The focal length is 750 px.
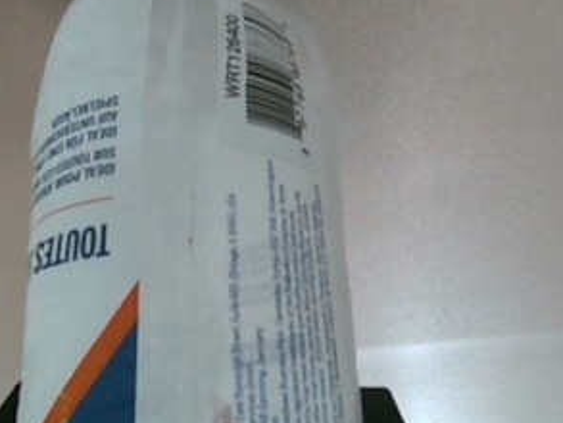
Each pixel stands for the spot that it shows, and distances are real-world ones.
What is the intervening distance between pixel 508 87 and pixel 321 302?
0.15m

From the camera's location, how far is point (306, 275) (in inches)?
5.17

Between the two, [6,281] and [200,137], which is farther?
[6,281]

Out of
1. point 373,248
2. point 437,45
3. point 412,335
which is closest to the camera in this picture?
point 437,45

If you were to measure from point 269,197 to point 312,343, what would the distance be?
2.6 centimetres

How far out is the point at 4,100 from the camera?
9.64 inches

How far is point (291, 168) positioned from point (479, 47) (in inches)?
4.88

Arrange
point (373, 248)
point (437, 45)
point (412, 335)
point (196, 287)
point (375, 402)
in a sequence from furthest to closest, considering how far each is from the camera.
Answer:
point (412, 335) > point (373, 248) > point (437, 45) > point (375, 402) > point (196, 287)

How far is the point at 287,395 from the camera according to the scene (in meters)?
0.12

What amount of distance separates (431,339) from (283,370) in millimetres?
348

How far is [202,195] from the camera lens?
126mm

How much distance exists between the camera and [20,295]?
37.3 cm

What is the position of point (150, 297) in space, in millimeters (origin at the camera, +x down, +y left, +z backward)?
(13, 21, -119)

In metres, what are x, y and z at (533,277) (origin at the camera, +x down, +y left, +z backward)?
(0.033, -0.127, -0.385)

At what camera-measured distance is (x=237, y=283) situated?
122mm

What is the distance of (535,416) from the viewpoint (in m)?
0.61

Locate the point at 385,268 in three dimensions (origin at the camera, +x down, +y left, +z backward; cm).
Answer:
(2.7, -5.0, -36.7)

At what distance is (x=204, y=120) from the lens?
13.3 centimetres

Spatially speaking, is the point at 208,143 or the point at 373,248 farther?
the point at 373,248

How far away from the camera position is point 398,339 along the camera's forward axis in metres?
0.45

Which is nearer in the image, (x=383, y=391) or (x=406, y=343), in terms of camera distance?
(x=383, y=391)

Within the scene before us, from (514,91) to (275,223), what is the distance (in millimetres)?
156

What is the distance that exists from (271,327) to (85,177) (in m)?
0.04
